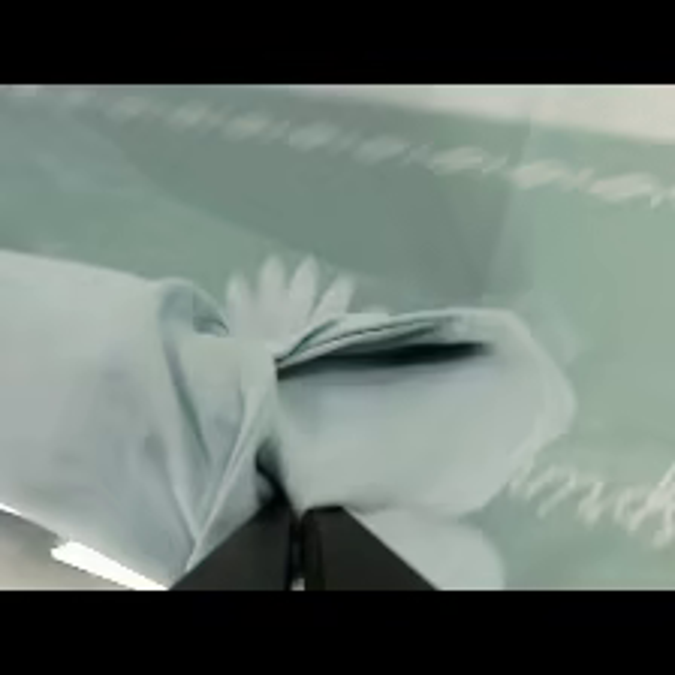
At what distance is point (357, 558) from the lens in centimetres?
14.4

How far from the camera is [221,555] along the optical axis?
0.485ft

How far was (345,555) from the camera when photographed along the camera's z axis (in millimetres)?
147
